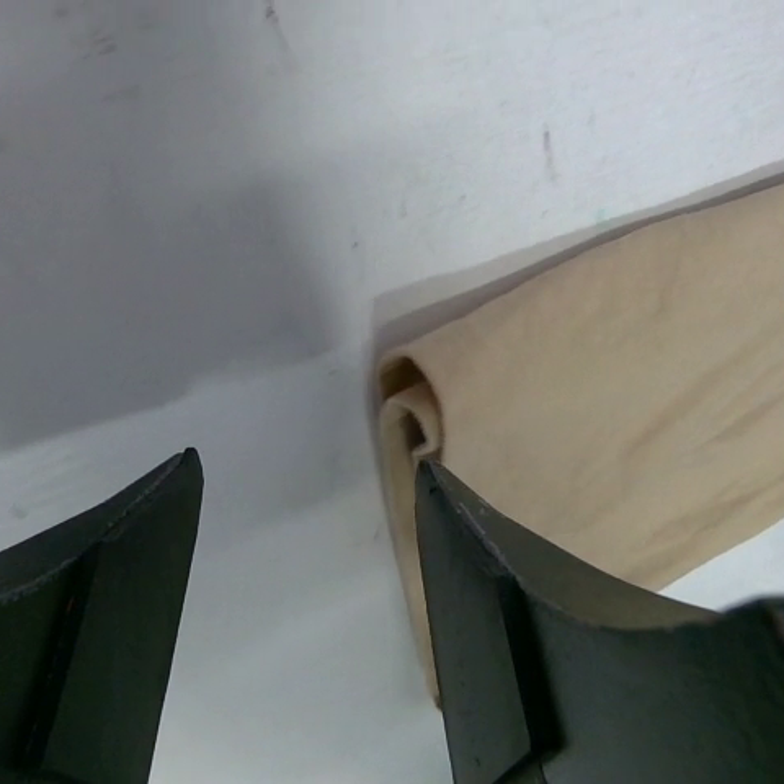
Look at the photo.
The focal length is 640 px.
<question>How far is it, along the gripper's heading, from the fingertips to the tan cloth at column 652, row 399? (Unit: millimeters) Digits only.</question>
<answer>85</answer>
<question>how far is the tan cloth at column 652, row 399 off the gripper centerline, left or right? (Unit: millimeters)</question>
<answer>136 to the right</answer>
